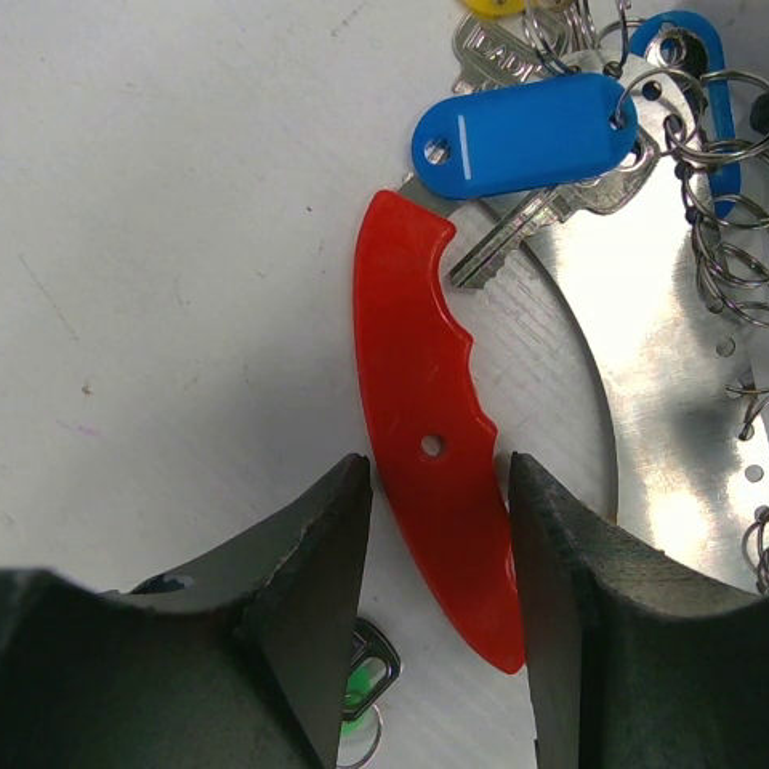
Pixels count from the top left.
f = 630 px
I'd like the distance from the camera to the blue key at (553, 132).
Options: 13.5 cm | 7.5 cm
13.5 cm

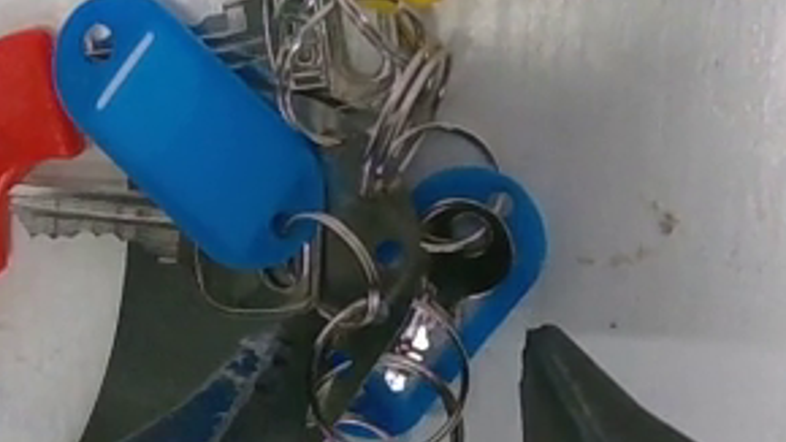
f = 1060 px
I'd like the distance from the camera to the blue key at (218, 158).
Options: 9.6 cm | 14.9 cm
14.9 cm

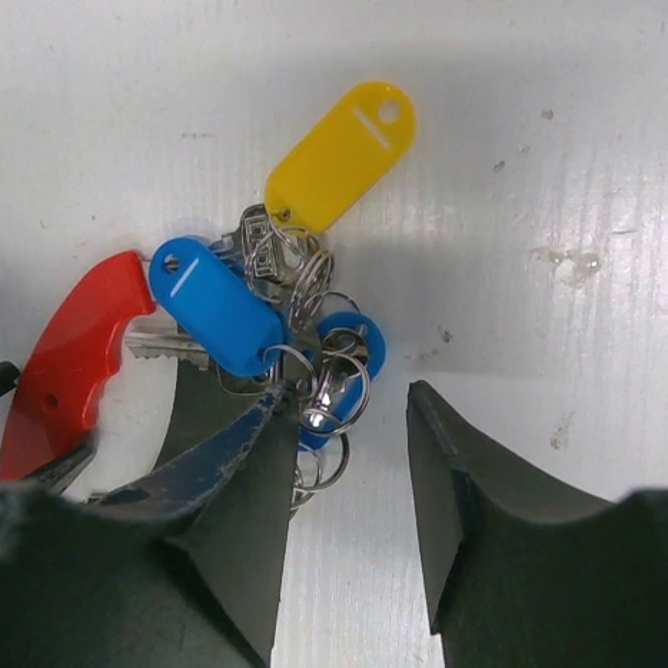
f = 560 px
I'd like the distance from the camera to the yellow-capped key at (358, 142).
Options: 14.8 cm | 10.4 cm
14.8 cm

